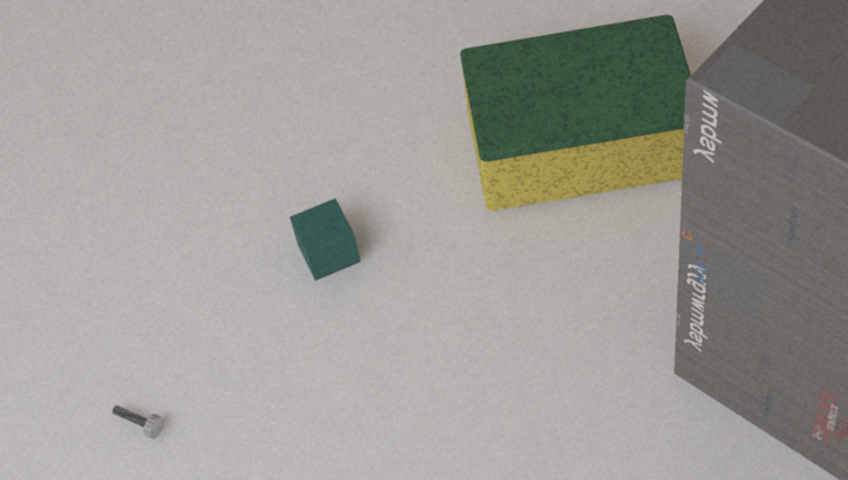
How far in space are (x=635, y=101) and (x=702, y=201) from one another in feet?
0.451

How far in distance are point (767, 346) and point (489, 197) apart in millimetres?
155

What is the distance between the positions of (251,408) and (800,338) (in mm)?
221

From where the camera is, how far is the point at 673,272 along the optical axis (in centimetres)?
65.0

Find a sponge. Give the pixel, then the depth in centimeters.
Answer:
[577,111], 65.2 centimeters

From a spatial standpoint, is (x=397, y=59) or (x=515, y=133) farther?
(x=397, y=59)

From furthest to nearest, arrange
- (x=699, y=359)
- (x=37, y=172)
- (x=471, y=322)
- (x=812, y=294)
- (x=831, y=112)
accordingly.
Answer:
(x=37, y=172), (x=471, y=322), (x=699, y=359), (x=812, y=294), (x=831, y=112)

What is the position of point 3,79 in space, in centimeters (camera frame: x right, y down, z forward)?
(-19.9, -7.6, 75.3)

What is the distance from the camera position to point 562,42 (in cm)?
67.5

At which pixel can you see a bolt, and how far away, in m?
(148, 424), 0.624 m

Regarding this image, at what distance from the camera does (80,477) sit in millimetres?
624

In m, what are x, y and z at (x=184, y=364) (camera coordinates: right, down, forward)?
(-0.098, 0.051, 0.649)

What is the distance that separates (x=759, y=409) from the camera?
23.36 inches

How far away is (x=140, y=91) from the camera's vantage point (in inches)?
29.12

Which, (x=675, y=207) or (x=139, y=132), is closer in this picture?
(x=675, y=207)

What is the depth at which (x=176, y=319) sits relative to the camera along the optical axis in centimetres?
66.3

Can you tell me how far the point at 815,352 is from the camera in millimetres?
538

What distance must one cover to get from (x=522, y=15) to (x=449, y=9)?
0.035 metres

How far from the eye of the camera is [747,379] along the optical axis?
1.915ft
